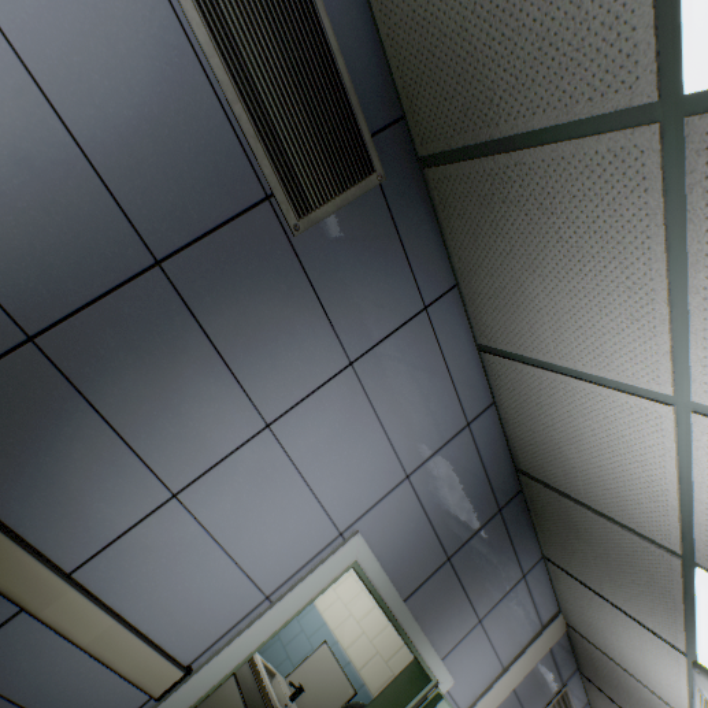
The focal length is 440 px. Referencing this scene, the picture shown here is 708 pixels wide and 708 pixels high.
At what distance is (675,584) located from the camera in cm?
230

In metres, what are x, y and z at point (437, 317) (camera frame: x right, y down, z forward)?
(0.42, -0.18, 2.30)

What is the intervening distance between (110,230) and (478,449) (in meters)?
2.27

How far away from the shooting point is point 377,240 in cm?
201

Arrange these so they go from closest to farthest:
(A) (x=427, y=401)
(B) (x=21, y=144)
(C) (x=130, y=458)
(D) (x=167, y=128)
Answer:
(B) (x=21, y=144) → (D) (x=167, y=128) → (C) (x=130, y=458) → (A) (x=427, y=401)

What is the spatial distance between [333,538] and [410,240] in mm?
1570

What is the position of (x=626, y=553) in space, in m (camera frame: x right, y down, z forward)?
(1.51, 1.12, 2.49)

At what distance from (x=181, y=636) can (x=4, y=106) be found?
2.17 metres

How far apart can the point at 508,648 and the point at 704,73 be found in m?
3.93

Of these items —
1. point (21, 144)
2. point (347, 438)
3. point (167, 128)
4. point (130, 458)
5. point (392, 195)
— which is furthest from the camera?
point (347, 438)

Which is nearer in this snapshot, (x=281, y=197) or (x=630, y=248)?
(x=630, y=248)

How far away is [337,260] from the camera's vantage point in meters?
1.93

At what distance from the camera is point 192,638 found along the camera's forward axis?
1.97 meters

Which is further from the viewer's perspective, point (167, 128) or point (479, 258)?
point (479, 258)

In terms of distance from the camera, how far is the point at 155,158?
4.86 ft

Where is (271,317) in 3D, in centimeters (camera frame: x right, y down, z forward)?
(-35, -15, 182)

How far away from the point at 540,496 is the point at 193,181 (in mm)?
2698

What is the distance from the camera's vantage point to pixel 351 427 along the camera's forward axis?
2176mm

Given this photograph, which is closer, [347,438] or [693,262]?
[693,262]

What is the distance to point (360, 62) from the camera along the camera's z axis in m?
1.79

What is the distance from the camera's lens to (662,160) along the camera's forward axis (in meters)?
1.29

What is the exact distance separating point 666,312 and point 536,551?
2.52m

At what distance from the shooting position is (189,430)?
1743 mm
